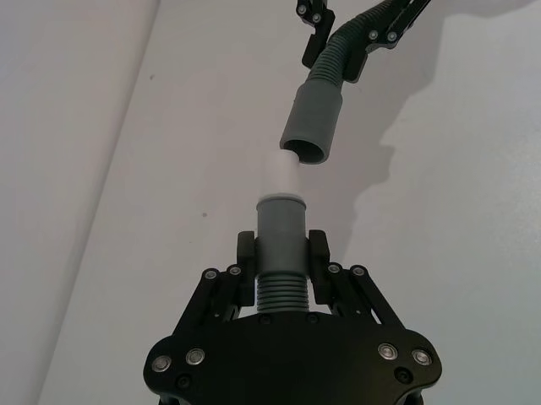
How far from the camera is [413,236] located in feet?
0.789

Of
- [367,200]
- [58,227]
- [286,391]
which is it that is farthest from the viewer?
[58,227]

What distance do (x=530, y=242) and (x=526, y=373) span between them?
0.082 metres

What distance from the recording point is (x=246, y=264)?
0.465ft

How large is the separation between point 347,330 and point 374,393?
0.063ft

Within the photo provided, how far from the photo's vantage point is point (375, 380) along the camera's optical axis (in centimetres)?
8.5

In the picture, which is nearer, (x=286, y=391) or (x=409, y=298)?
(x=286, y=391)

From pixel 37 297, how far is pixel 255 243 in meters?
0.322

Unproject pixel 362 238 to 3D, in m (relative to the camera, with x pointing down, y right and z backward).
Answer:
(0.026, 0.069, -0.248)

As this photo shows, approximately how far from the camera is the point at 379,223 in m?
0.251

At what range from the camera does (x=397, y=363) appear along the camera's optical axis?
3.50 inches

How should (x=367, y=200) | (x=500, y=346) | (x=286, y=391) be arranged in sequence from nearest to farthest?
(x=286, y=391), (x=500, y=346), (x=367, y=200)

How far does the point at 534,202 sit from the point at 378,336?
8.05 inches

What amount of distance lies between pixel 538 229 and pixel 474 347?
9.2 centimetres

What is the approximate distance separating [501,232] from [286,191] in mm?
166

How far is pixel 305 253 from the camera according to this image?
0.486ft

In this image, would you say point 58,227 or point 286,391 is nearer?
point 286,391

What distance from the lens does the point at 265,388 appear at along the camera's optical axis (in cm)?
8.4

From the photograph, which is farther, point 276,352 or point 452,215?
point 452,215

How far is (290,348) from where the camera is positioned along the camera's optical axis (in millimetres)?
93

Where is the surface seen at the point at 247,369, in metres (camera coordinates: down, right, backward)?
(0.044, -0.006, -0.089)

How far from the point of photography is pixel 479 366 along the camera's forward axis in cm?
18.9

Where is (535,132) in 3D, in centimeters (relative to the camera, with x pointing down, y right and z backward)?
(-5.3, 19.7, -24.4)
